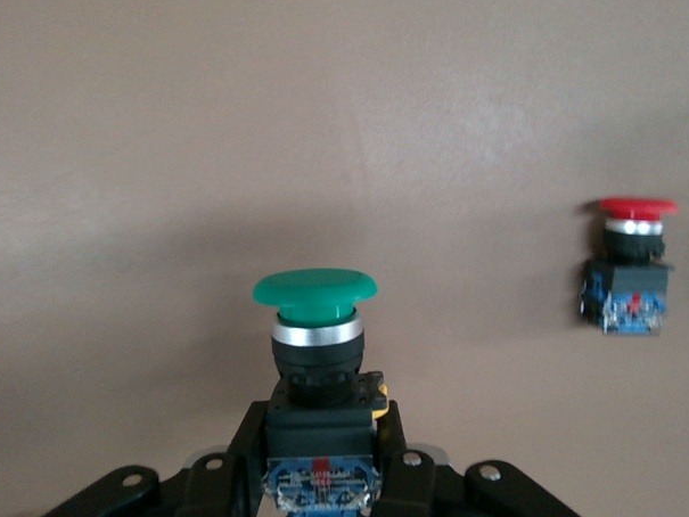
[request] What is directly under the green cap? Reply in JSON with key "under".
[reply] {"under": "silver ring"}
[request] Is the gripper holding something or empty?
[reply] The gripper is holding something.
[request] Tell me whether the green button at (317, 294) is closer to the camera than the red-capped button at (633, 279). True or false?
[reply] True.
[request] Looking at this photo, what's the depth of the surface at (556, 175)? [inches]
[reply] The distance between the lens and the surface at (556, 175) is 10.3 in.
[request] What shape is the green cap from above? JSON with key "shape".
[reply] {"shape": "round"}
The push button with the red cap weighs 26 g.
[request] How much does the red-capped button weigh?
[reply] The red-capped button weighs 26 g.
